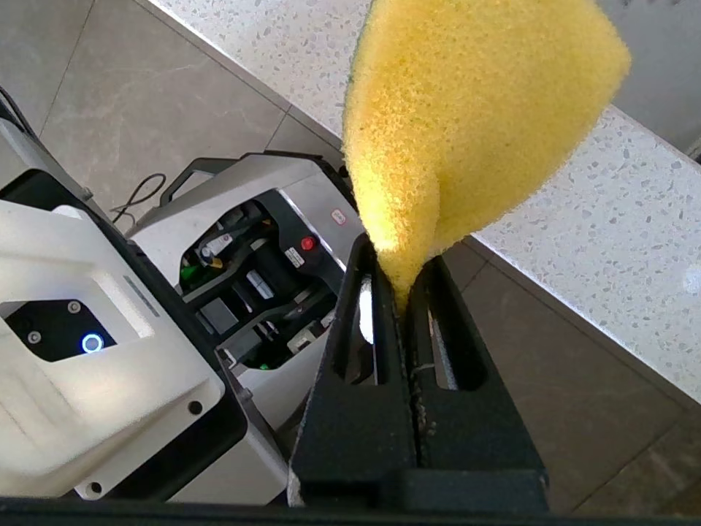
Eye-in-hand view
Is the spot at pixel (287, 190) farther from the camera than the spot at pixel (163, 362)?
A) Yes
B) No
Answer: A
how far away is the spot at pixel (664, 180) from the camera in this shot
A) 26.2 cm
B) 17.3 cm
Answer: A
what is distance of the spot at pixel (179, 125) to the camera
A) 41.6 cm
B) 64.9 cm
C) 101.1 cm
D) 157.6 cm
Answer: D
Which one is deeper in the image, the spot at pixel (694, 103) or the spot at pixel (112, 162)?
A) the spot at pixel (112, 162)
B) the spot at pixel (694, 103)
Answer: A
